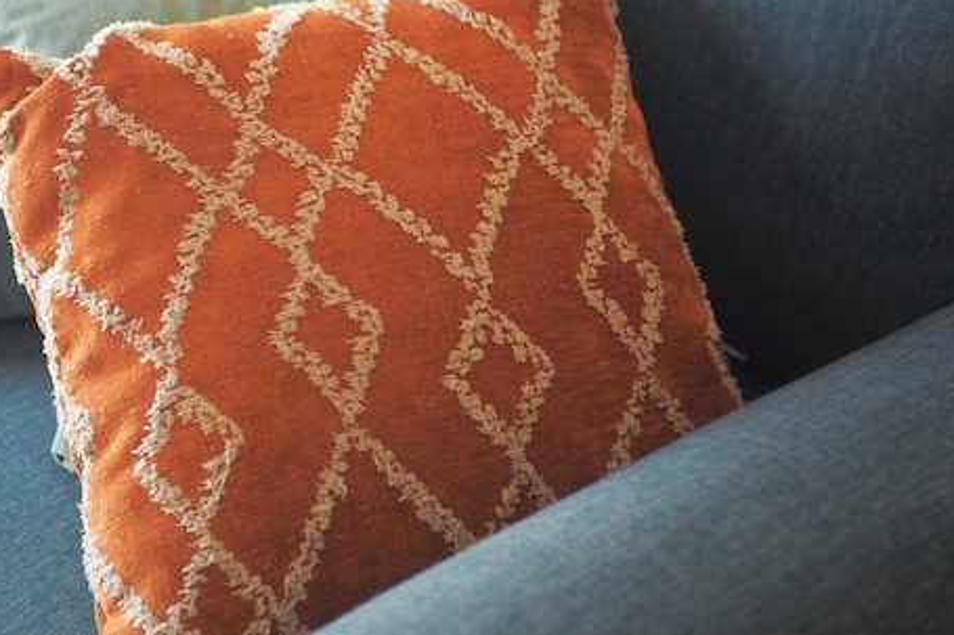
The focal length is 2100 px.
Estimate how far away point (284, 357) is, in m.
1.346
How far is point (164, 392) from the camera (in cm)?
134.1
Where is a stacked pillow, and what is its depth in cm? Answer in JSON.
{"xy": [344, 286], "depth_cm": 136.9}
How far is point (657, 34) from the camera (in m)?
1.609
